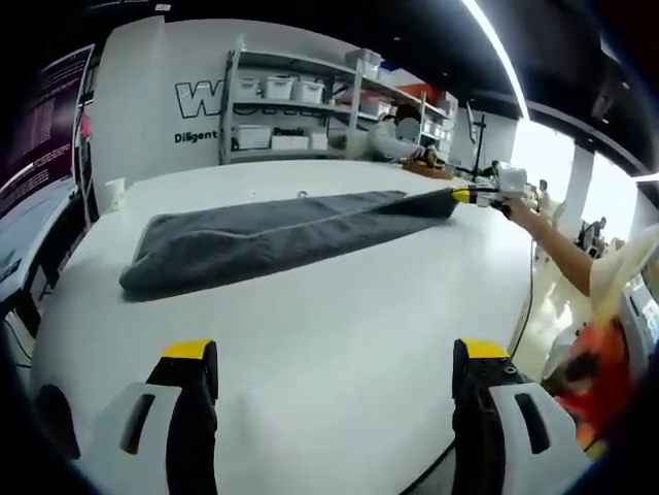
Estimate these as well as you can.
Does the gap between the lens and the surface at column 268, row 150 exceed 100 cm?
Yes.
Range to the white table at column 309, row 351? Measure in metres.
0.170 m.
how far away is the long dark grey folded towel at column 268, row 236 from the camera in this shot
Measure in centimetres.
30.8 cm.
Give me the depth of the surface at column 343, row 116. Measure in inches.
113.9 in.
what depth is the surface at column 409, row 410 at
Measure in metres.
0.123 m.
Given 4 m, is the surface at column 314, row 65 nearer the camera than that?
Yes.
